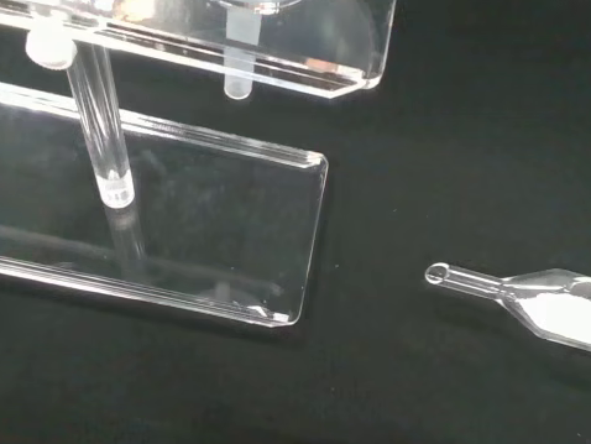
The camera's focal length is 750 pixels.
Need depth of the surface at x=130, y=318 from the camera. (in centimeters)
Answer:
35.4
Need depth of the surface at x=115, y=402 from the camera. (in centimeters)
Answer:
33.7
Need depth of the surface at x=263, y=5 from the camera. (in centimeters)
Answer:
20.7
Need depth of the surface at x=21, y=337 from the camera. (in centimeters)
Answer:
34.4
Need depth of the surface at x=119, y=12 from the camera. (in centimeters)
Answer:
20.6
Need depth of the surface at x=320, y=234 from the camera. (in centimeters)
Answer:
38.4
